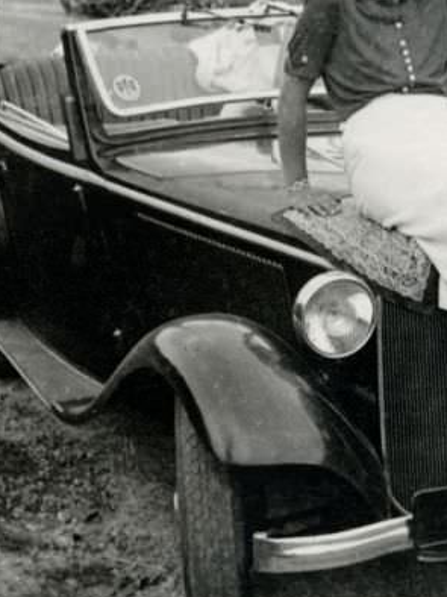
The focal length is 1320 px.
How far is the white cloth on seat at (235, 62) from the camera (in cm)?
469.9
